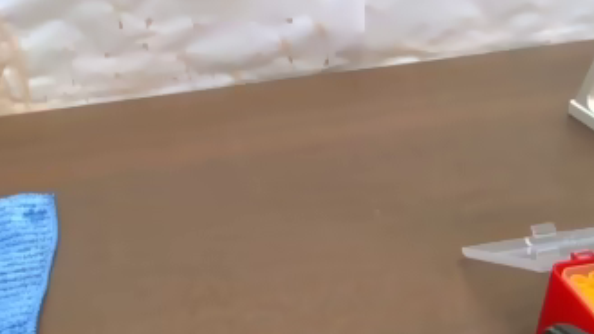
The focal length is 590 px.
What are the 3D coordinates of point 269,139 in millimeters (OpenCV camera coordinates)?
(-25, -24, 516)

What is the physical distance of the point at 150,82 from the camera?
593 mm

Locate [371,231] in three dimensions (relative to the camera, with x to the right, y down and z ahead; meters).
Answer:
(0.049, 0.044, 0.406)

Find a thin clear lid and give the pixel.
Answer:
[569,244]

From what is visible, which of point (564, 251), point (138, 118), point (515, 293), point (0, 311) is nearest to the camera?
point (0, 311)

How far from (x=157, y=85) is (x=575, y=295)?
0.44m

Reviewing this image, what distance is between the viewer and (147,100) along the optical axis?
0.58 meters

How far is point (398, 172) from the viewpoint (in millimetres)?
470

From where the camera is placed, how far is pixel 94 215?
0.42m

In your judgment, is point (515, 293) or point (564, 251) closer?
point (515, 293)

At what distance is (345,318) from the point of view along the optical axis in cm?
33.8

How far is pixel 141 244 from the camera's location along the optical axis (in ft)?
1.28

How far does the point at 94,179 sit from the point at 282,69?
0.827 feet

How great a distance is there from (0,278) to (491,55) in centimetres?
55.8

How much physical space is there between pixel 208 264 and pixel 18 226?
0.14m

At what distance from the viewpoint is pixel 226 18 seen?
58.6 centimetres

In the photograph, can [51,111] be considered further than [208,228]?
Yes

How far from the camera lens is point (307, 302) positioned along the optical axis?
349 millimetres
